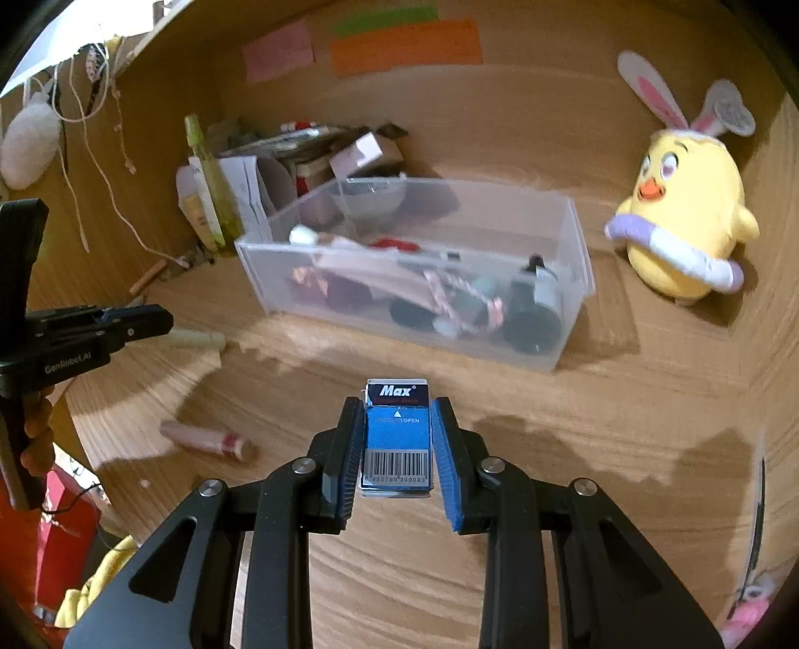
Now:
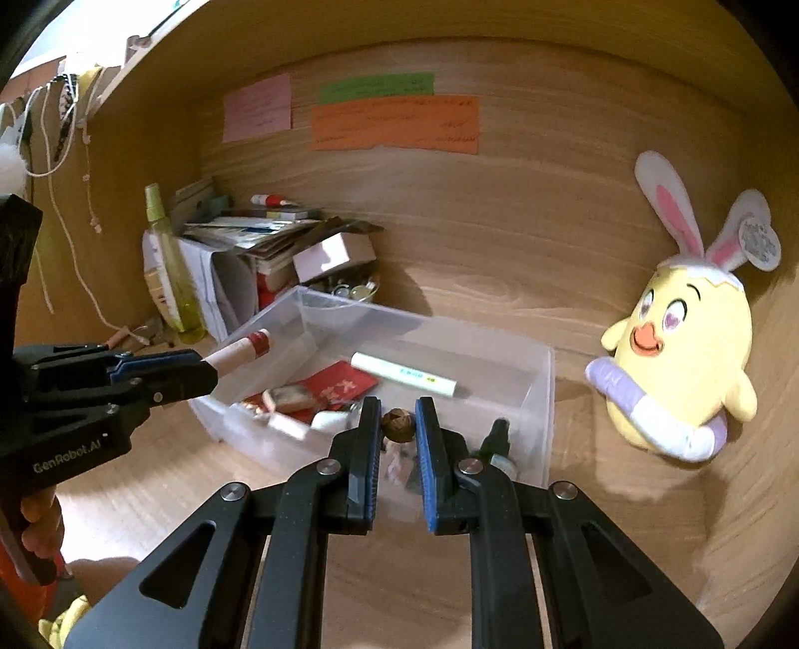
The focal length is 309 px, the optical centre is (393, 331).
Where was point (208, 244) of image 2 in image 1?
[251, 154]
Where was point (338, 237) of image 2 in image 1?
[370, 136]
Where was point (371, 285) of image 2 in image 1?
[402, 176]
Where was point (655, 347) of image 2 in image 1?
[659, 192]
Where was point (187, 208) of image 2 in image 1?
[219, 141]
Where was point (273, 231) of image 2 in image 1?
[311, 136]
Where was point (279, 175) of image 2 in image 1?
[305, 104]
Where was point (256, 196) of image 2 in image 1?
[285, 124]
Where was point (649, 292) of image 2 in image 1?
[647, 158]
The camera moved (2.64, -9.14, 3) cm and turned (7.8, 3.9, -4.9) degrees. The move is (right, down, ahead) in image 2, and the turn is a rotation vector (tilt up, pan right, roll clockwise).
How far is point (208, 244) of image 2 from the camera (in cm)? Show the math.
In image 1: (251, 154)
Lens distortion: too large to triangulate
Estimated depth ≈ 29.3 cm
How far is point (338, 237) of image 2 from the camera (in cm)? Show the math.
In image 1: (370, 136)
Lens distortion: too large to triangulate
Estimated depth ≈ 31.5 cm
